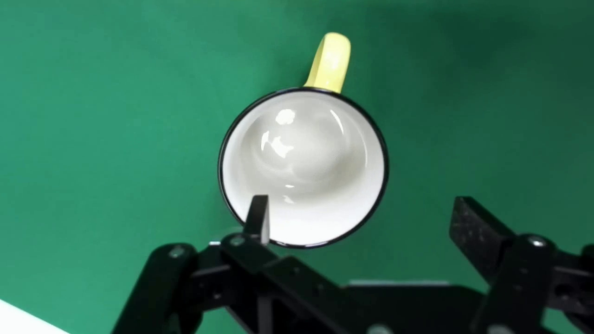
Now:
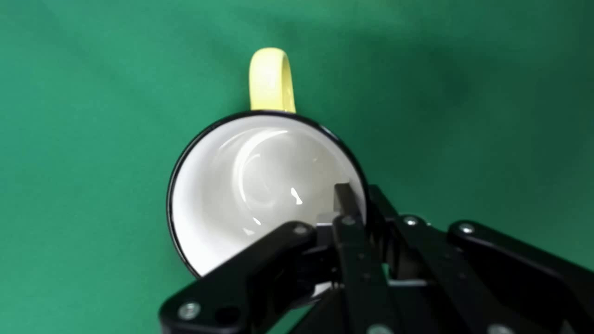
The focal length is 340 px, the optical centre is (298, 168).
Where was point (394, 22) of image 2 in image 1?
out of view
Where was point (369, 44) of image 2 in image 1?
[384, 14]
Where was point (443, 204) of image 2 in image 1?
[452, 165]
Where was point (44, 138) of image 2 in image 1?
[101, 108]
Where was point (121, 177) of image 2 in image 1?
[165, 141]
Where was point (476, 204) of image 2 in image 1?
[484, 165]
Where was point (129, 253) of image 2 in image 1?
[175, 205]
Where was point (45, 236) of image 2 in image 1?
[108, 190]
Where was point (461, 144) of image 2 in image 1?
[472, 108]
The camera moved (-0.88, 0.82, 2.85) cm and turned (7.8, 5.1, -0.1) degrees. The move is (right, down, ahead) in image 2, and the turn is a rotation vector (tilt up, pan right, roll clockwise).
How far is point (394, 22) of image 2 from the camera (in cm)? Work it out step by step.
Match in image 1: out of view, so can't triangulate
Depth by eye ≈ 22.6 cm
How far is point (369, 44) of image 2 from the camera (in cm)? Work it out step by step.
Match in image 1: (384, 14)
Lens distortion: small
Without the rotation = (384, 14) rotated by (-7.8, -5.1, 0.1) degrees = (349, 69)
Parallax in y = 69 − 44 = 25 px
Pixels from centre = 69 − 168 = -99 px
Depth = (focal length × move down − pixels from centre × move ahead) ÷ parallax = (340 × 0.82 − (-99) × 2.85) ÷ 25 = (278.8 − (-282.15)) ÷ 25 = 560.95 ÷ 25 = 22.4 cm
